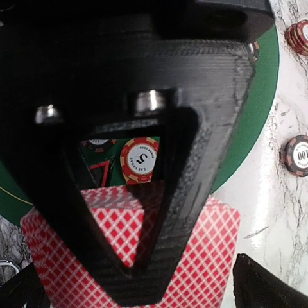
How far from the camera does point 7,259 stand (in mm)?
210

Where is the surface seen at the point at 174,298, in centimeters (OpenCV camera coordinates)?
(0.8, 5.2, 6.7)

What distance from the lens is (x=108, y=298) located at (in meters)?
0.061

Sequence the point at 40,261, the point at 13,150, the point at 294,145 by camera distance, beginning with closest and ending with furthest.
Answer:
1. the point at 13,150
2. the point at 40,261
3. the point at 294,145

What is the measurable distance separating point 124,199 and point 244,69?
50mm

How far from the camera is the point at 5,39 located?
0.114 ft

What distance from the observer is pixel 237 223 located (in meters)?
0.069

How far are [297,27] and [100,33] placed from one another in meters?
0.240

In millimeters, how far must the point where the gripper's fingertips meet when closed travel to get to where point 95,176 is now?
121

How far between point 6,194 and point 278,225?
1.030ft

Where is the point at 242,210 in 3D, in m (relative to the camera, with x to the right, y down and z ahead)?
(0.087, 0.055, 0.196)

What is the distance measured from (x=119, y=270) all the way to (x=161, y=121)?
0.044 metres

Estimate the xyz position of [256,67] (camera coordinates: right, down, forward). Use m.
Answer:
(0.105, -0.087, 0.191)

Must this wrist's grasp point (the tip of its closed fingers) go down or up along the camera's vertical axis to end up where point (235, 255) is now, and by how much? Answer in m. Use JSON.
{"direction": "down", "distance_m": 0.048}

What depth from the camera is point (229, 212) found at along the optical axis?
66mm

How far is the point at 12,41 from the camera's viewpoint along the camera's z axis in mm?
35

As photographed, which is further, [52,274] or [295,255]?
[295,255]

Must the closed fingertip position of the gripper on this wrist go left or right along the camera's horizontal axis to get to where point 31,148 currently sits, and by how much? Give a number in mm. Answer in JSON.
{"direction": "left", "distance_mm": 22}

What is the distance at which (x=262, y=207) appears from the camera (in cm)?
19.4

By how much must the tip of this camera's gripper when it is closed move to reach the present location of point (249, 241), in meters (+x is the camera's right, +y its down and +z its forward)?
(0.104, 0.033, 0.103)

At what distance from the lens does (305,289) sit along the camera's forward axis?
0.186 m

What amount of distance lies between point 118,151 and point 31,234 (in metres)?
0.146

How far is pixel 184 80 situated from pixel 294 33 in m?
0.228

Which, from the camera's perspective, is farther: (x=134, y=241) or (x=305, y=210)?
(x=305, y=210)

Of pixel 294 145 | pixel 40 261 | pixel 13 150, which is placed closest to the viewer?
pixel 13 150

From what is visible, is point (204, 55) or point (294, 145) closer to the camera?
point (204, 55)

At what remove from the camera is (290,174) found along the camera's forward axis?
0.190 metres
